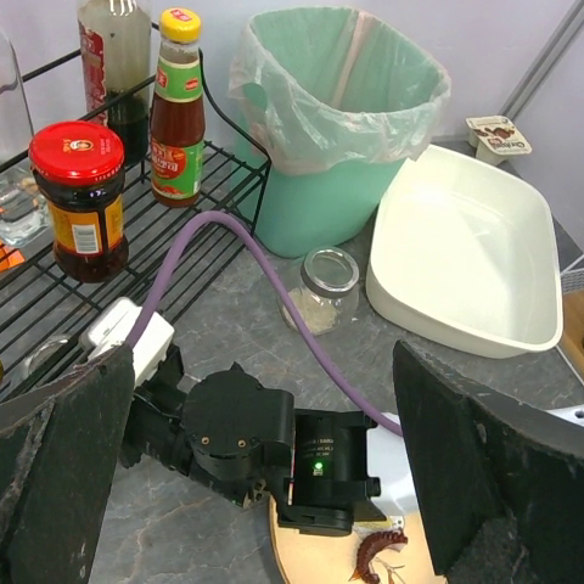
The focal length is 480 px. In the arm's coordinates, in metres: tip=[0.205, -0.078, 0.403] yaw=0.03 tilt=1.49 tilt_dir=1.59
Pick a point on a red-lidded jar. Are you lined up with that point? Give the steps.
Red-lidded jar: pixel (76, 157)
Spot straight below the gripper: (190, 546)
Gap right in the picture ≈ -0.118 m
Gap up in the picture ≈ 0.211 m
Picture right, in the arm's axes = (cos(yaw), sin(yaw)) = (cos(0.03), sin(0.03)) = (1.000, 0.030)
Picture up, in the arm's axes = (-sin(yaw), cos(yaw)) = (-0.030, 1.000)
Move = gap right × picture right + gap up × picture up = -0.118 × (1.000, 0.030) + 0.211 × (-0.030, 1.000) = (-0.124, 0.207) m
Target = tip + move = (0.205, -0.078) + (-0.124, 0.207) = (0.081, 0.129) m
Distance to move = √((-0.124)² + 0.207²) = 0.241 m
Lined up (within 0.02 m)? 0.241 ≥ 0.02, so no
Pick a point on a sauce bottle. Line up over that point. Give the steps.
Sauce bottle: pixel (179, 110)
Spot straight below the gripper: (190, 546)
Gap right in the picture ≈ -0.054 m
Gap up in the picture ≈ 0.311 m
Picture right, in the arm's axes = (cos(yaw), sin(yaw)) = (cos(0.03), sin(0.03)) = (1.000, 0.030)
Picture up, in the arm's axes = (-sin(yaw), cos(yaw)) = (-0.030, 1.000)
Move = gap right × picture right + gap up × picture up = -0.054 × (1.000, 0.030) + 0.311 × (-0.030, 1.000) = (-0.063, 0.309) m
Target = tip + move = (0.205, -0.078) + (-0.063, 0.309) = (0.142, 0.231) m
Distance to move = √((-0.063)² + 0.309²) = 0.315 m
Lined up already (within 0.02 m)? 0.315 ≥ 0.02, so no
